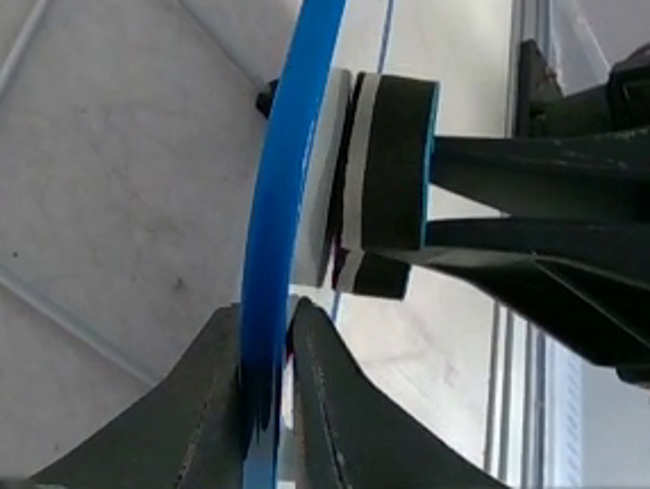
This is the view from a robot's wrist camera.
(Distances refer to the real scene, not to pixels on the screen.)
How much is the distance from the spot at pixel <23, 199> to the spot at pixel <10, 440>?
7.0 cm
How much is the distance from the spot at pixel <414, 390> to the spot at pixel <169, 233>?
17.5 cm
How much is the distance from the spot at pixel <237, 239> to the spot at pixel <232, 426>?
24.0 cm
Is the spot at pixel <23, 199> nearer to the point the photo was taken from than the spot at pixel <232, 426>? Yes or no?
No
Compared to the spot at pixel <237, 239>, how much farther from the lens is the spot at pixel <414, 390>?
9.1 cm
